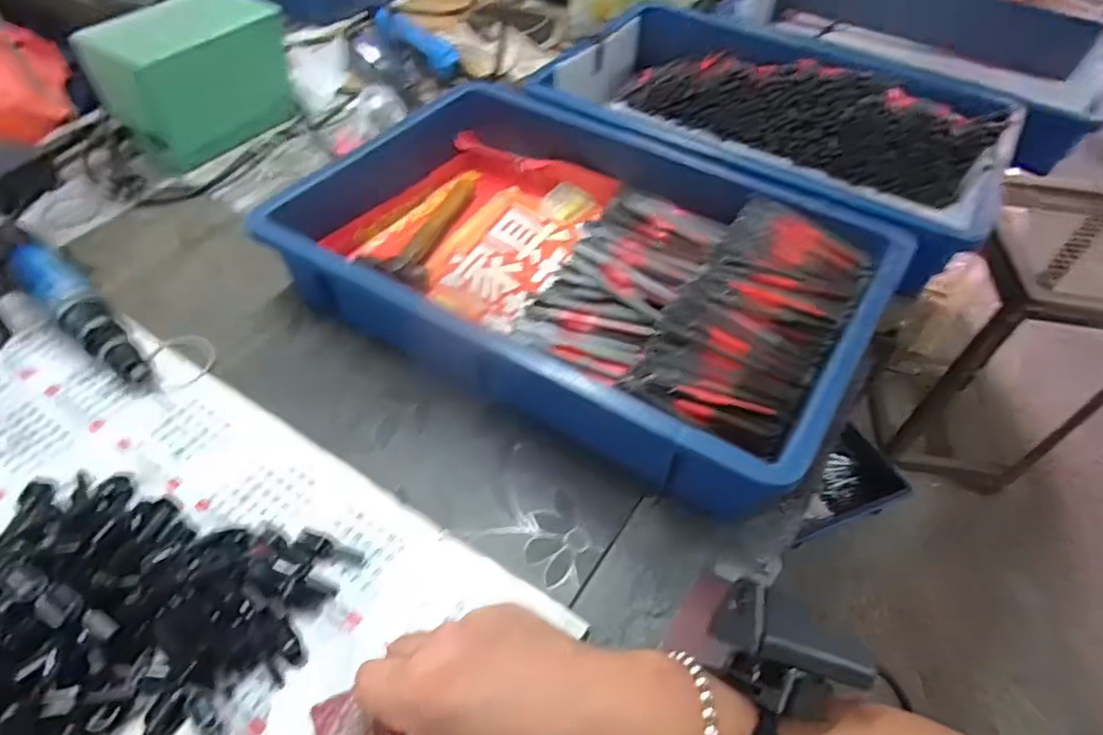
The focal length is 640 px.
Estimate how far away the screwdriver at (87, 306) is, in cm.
47.7
